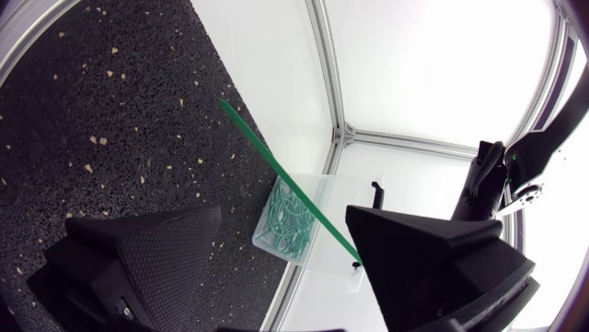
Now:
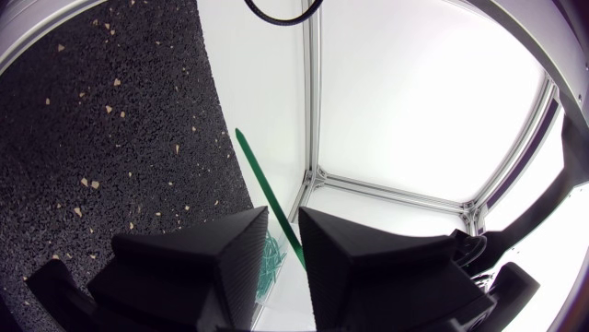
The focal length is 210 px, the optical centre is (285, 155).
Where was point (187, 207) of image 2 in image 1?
[200, 161]
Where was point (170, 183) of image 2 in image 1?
[179, 136]
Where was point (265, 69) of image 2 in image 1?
[266, 25]
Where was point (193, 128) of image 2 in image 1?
[196, 82]
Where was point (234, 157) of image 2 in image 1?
[245, 109]
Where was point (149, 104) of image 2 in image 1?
[147, 64]
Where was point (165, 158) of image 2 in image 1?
[170, 111]
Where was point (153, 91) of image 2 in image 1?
[149, 53]
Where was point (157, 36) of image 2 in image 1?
[146, 7]
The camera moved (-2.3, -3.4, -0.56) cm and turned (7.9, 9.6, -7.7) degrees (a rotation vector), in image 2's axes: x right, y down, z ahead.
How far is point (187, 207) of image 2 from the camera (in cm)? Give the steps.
Match in image 1: (200, 161)
Lens distortion: too large to triangulate
Depth by eye ≈ 19.0 cm
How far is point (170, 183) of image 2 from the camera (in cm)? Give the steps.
Match in image 1: (179, 136)
Lens distortion: too large to triangulate
Depth by eye ≈ 16.3 cm
